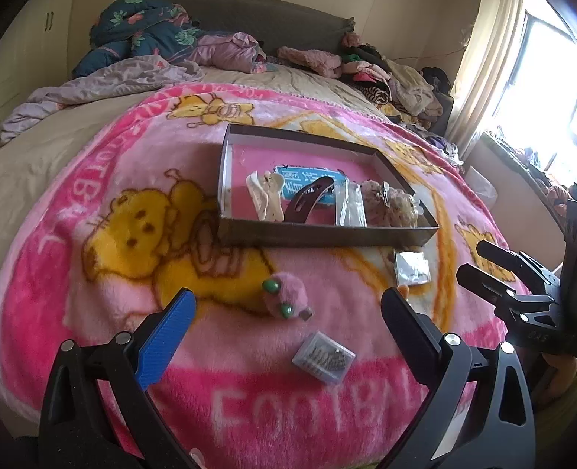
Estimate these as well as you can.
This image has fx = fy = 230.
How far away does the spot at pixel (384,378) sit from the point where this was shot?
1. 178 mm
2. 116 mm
1.
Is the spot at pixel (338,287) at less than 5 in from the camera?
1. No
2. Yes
1.
